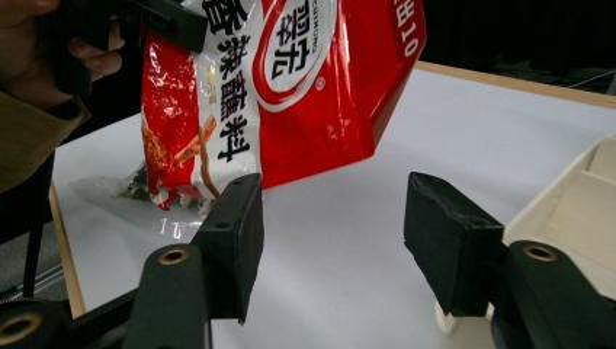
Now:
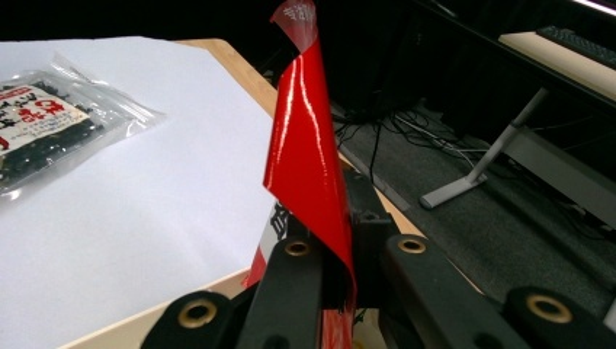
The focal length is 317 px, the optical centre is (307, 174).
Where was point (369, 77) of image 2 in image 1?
[441, 51]
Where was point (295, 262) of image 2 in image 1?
on the gripper
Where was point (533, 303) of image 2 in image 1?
on the gripper
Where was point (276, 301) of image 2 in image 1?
on the gripper
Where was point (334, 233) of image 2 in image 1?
moved
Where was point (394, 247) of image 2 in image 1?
on the gripper
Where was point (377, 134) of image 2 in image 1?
hidden
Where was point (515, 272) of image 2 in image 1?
out of view
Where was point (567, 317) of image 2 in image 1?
on the gripper
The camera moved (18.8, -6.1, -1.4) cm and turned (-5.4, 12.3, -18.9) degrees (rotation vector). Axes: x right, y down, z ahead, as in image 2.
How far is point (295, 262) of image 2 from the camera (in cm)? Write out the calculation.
In image 1: it moves with the camera, so can't triangulate
Depth by eye ~ 6.8 cm
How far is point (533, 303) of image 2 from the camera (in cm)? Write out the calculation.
In image 1: it moves with the camera, so can't triangulate
Depth by eye ~ 5.4 cm
